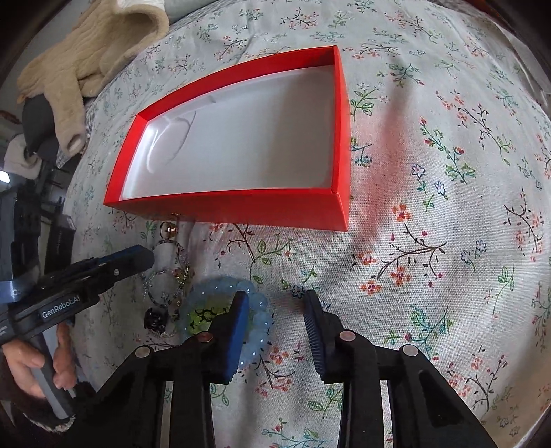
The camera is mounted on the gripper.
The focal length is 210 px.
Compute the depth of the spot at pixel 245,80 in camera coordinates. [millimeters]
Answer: About 108 millimeters from the camera.
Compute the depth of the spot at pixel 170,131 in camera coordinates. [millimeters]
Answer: About 144 millimeters from the camera.
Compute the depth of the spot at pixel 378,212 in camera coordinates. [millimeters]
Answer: About 111 millimeters from the camera.
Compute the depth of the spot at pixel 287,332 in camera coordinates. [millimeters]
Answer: About 120 millimeters from the camera.
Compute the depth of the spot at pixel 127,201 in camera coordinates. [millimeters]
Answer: About 113 millimeters from the camera.
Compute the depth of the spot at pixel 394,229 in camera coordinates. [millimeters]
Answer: About 107 millimeters from the camera.
